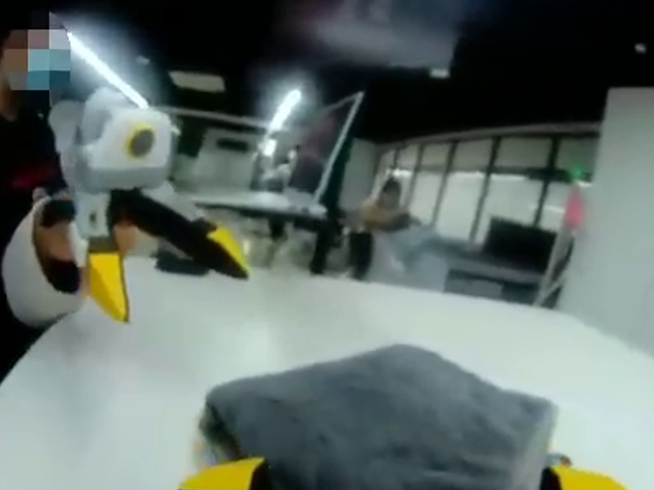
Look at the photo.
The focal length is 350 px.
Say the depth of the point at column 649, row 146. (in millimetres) The point at column 649, row 146 sits about 1723 mm away.
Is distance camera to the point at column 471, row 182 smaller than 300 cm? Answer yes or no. No.
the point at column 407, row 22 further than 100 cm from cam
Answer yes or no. No.
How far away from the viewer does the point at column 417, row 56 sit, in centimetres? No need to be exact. 57 cm or so.
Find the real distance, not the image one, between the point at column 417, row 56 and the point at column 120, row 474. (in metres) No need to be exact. About 0.70 m.
